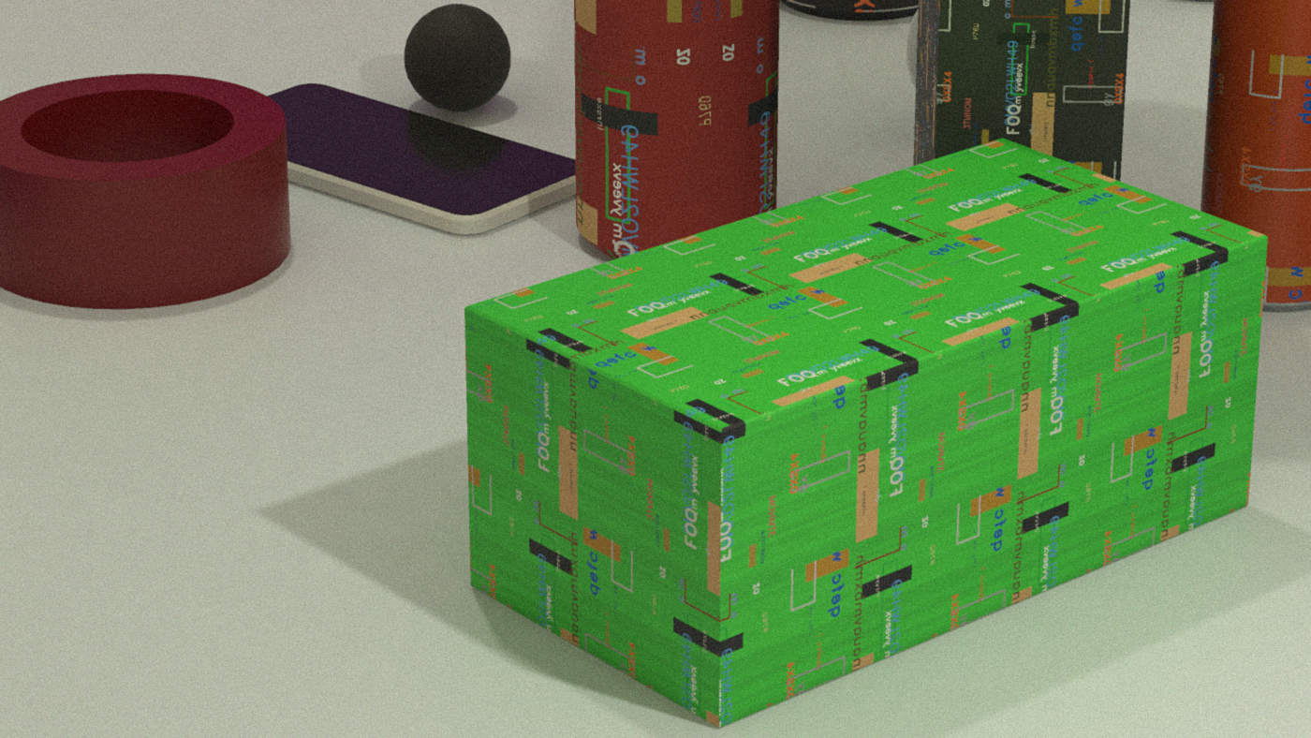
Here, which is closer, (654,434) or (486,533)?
(654,434)

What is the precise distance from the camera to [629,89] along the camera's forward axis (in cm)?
128.4

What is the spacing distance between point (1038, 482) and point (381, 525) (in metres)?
0.205

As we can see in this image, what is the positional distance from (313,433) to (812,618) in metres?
0.233

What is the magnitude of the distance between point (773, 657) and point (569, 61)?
557mm

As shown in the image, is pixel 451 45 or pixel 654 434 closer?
pixel 654 434

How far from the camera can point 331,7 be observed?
1.589 m

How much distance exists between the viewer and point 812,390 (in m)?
0.992

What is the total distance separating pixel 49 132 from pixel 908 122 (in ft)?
1.129

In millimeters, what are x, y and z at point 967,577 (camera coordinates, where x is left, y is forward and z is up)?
(-90, 1055, -60)

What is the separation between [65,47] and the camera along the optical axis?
1.539m

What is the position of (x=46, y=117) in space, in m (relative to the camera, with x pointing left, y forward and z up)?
(0.221, 1.330, 0.091)

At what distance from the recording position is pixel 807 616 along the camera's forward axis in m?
1.015

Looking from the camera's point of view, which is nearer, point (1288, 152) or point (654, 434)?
point (654, 434)

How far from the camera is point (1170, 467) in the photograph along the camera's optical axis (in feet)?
3.614

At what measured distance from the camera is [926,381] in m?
1.017

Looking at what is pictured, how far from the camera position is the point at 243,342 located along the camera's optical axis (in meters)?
1.252
